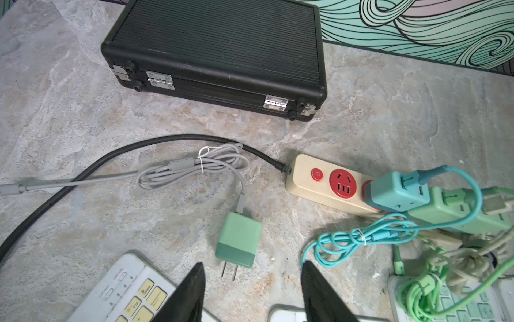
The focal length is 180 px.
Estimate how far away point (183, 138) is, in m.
0.256
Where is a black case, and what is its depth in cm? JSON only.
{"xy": [219, 50], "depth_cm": 25.0}
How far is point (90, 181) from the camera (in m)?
0.211
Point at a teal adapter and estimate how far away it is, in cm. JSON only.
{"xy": [395, 192], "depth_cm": 18.8}
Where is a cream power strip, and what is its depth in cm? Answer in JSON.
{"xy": [303, 181], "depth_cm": 23.0}
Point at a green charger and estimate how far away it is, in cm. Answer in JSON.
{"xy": [239, 242], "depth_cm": 19.0}
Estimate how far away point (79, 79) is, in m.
0.273
